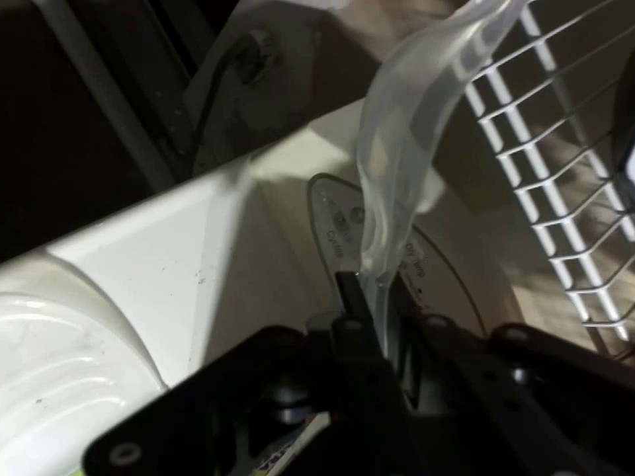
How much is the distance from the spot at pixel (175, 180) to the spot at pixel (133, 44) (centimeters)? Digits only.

38.9

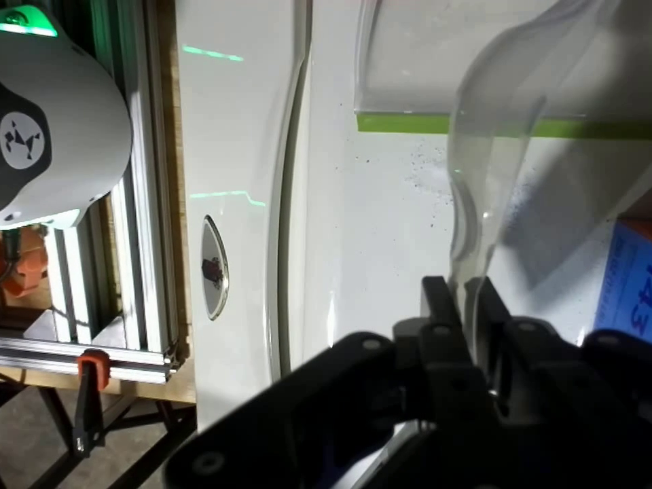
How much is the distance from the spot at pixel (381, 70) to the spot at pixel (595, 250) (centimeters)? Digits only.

18.3

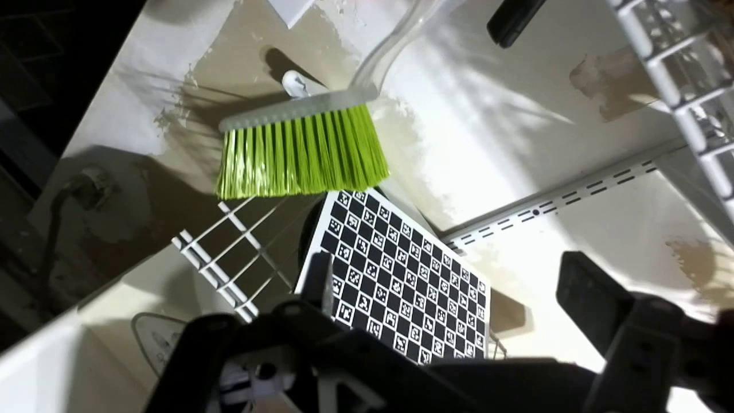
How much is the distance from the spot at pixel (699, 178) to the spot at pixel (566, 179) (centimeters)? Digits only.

16.0

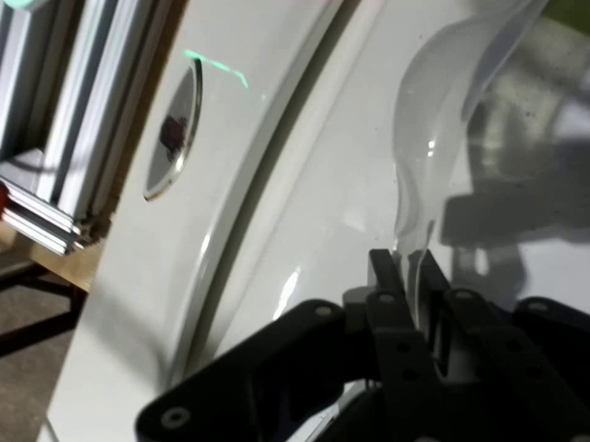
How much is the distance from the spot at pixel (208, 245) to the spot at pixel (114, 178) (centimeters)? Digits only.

16.1

